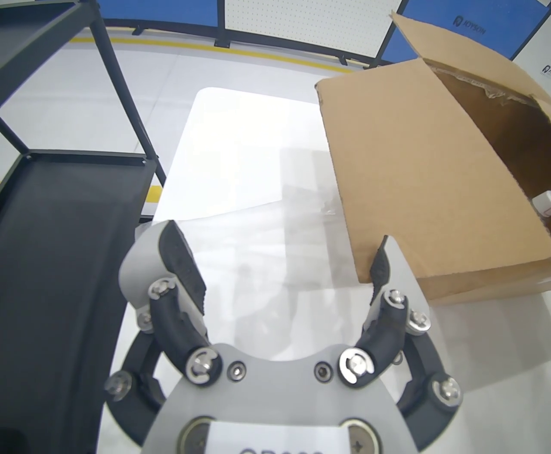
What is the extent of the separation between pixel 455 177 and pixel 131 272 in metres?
0.19

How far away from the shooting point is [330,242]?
0.27 m

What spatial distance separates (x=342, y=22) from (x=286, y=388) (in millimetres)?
2573

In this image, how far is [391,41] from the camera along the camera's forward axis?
185.6cm

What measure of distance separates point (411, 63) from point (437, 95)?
64 millimetres

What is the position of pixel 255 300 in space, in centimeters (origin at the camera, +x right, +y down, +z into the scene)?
(-2.6, 7.8, 21.7)

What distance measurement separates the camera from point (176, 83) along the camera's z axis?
1.41 metres

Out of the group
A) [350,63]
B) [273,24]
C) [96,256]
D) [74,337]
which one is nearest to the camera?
[74,337]

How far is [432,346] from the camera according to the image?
73mm

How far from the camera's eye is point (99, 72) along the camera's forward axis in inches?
52.19

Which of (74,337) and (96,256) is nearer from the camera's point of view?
(74,337)

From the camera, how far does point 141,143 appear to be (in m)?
0.52

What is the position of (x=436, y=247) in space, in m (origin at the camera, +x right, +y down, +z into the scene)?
(0.089, 0.012, 0.116)

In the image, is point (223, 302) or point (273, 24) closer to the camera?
point (223, 302)

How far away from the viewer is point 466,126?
0.505ft

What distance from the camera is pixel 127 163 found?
21.74 inches

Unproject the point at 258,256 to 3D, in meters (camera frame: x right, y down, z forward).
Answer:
(-0.025, 0.035, 0.241)

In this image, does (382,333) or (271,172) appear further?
(271,172)

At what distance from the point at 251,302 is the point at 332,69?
7.894ft

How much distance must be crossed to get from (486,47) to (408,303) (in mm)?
3295

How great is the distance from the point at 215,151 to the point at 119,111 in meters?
1.36

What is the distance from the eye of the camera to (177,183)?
267mm

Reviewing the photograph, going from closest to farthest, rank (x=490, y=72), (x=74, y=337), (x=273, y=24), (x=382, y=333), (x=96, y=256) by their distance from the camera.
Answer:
(x=382, y=333)
(x=490, y=72)
(x=74, y=337)
(x=96, y=256)
(x=273, y=24)
